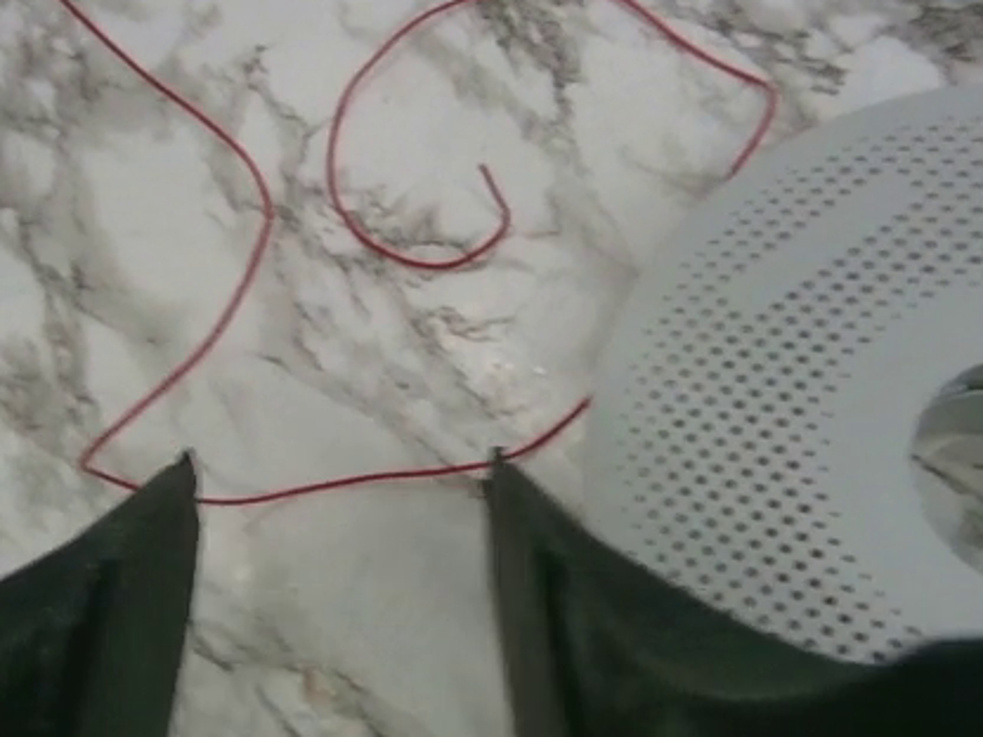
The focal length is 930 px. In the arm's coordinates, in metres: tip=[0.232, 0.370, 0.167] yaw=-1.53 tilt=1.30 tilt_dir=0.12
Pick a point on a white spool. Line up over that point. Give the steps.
White spool: pixel (799, 362)
Going straight down, the gripper lands at: (498, 622)
Error right in the image ≈ 0.087 m
Error up in the image ≈ 0.046 m
Image right, in the arm's axes = (cos(yaw), sin(yaw)) = (cos(-1.53), sin(-1.53)) = (0.041, -0.999)
Image up, in the arm's axes = (-sin(yaw), cos(yaw)) = (0.999, 0.041)
Move = error right * image right + error up * image up = 0.087 * (0.041, -0.999) + 0.046 * (0.999, 0.041) = (0.050, -0.085) m
New position = tip + move = (0.232, 0.370) + (0.050, -0.085) = (0.282, 0.285) m
Distance to move = sqrt(0.050^2 + (-0.085)^2) = 0.099 m
Lined up before moving (within 0.02 m)? 0.099 >= 0.02, so no
